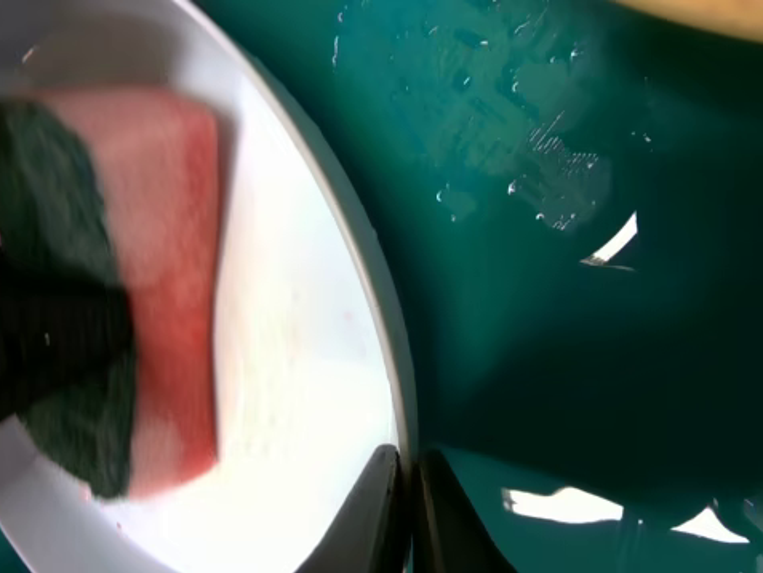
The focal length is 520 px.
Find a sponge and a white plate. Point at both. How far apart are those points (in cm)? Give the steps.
Sponge: at (96, 157), depth ≈ 9.7 cm
White plate: at (312, 359), depth ≈ 11.4 cm
Difference in the image plane ≈ 5.5 cm
Depth difference = 11.4 - 9.7 = 1.7 cm
Straight-line distance = √(difference in the image plane² + depth difference²) = √(5.5² + 1.7²) = 5.8 cm
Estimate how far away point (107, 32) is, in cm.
12.2
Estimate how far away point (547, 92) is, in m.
0.083
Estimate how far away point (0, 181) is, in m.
0.101
